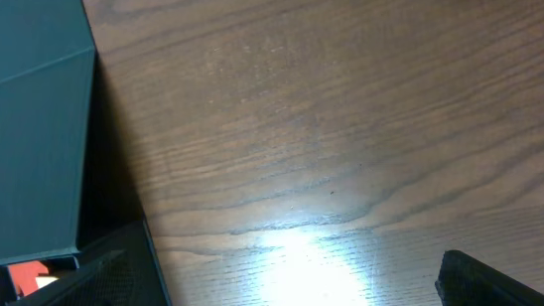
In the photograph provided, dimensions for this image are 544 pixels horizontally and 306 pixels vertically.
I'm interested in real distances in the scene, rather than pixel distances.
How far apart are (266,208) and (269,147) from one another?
5.4 centimetres

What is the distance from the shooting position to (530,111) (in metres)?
0.22

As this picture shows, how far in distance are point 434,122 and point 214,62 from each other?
0.18m

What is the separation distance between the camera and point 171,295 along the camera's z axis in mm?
322

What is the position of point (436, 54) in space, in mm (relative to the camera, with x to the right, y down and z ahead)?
(121, -72, 233)

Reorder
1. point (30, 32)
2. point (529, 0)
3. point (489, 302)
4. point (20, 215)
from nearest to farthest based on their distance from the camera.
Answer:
point (489, 302), point (529, 0), point (20, 215), point (30, 32)

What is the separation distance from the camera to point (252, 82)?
27.0 centimetres

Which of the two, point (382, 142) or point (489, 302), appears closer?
point (489, 302)

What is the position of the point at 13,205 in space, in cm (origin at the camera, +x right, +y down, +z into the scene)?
(-22.0, 4.5, 27.8)

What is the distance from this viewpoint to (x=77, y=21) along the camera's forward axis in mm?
301

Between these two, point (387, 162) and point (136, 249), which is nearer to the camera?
point (387, 162)

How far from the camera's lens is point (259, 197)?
0.28 metres

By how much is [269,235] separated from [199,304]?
107 mm

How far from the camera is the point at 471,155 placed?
0.774ft

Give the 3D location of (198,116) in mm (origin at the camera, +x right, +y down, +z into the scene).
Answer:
(-65, -32, 286)

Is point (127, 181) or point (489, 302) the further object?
point (127, 181)

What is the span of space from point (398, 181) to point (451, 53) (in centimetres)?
10.2

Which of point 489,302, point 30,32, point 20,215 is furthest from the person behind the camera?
point 30,32

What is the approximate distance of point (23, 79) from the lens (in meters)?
0.32

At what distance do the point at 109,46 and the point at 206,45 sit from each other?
95mm

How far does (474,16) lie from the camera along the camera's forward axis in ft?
0.73

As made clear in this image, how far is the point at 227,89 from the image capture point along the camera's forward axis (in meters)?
0.28

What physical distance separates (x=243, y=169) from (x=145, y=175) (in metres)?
0.10
